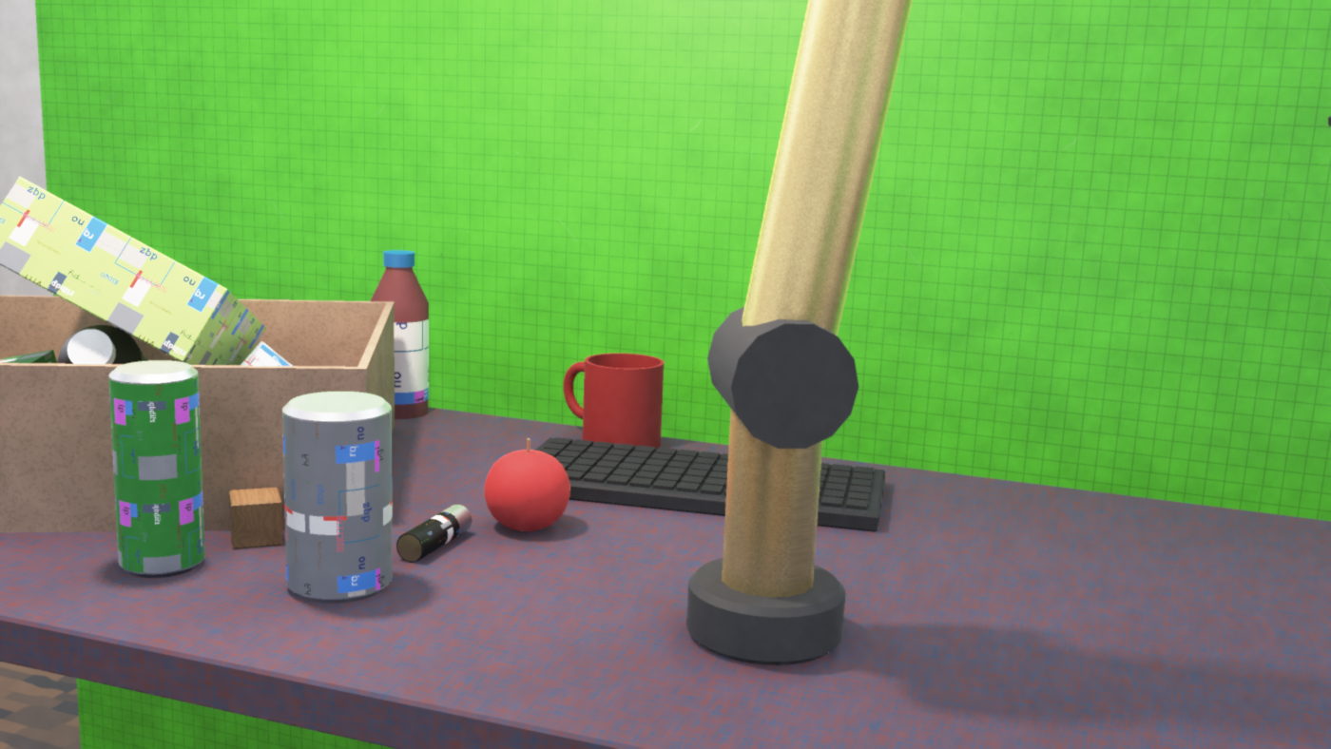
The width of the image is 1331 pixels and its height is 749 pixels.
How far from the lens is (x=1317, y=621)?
82.8 cm

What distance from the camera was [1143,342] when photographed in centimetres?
125.6

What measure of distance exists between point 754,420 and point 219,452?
16.40 inches

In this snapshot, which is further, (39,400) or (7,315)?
(7,315)

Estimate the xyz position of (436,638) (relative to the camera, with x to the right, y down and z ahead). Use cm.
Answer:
(-13.4, 15.5, 74.6)

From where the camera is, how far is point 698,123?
1359mm

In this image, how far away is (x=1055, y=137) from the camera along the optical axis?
4.089 ft

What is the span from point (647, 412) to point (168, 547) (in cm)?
45.9

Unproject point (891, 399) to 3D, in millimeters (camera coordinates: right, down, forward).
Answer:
(240, 27, 1348)

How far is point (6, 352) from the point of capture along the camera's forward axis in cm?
114.5

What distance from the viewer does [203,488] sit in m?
0.903

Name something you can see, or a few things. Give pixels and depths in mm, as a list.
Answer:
- box (123, 280): 911 mm
- block (256, 518): 875 mm

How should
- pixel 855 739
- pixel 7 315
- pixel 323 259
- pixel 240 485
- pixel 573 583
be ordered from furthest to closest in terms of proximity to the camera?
pixel 323 259 → pixel 7 315 → pixel 240 485 → pixel 573 583 → pixel 855 739

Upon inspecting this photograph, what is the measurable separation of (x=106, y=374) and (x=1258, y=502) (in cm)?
104.6

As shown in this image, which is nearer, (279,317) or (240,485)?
(240,485)

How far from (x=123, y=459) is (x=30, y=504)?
0.454 feet

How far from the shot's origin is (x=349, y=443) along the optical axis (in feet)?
2.522

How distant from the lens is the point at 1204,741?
25.97 inches
